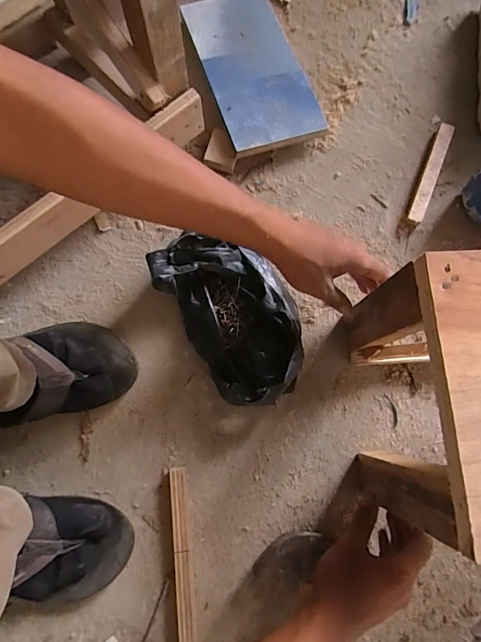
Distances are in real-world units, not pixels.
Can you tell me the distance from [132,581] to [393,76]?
2.540 ft

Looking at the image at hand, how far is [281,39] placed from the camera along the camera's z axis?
587 millimetres

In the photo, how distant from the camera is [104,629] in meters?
0.442

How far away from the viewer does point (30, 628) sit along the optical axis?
0.440 m

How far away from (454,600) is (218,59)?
2.508ft

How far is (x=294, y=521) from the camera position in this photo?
1.535ft

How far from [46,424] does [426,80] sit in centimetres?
73.0

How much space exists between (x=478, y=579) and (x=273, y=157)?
0.591m

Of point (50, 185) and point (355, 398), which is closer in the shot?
point (50, 185)

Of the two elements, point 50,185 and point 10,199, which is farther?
point 10,199

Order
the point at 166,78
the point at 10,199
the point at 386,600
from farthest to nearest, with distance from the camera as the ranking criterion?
the point at 10,199
the point at 166,78
the point at 386,600

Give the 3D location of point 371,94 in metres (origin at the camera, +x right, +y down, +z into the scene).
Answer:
(0.196, -0.339, 0.589)

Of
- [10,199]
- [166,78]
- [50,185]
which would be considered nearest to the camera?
[50,185]

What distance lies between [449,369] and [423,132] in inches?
17.34

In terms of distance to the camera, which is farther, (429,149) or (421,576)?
(429,149)

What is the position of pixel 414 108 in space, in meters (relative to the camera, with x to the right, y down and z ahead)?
(0.260, -0.316, 0.587)

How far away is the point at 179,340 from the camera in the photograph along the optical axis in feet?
1.687

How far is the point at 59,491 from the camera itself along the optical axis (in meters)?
0.469

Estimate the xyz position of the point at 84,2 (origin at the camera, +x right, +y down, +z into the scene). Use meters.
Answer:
(-0.160, -0.326, 0.402)

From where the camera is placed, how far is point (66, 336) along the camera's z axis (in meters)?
0.487

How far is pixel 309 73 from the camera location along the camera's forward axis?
59.4 centimetres

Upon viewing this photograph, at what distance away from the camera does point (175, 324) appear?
1.698ft

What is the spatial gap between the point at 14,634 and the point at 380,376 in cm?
52.2
